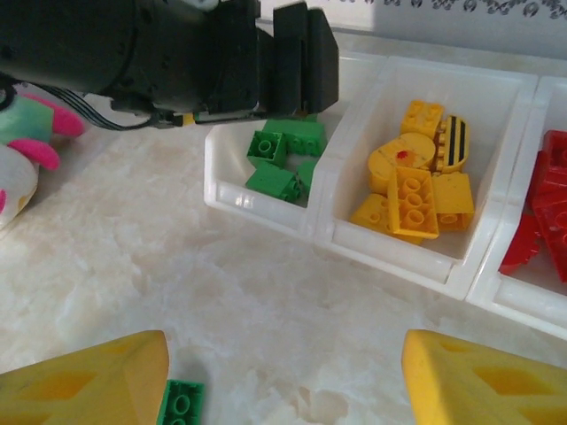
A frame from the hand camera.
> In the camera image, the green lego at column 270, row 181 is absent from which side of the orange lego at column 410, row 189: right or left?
Right.
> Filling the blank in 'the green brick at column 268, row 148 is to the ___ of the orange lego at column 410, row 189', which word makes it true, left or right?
Left.
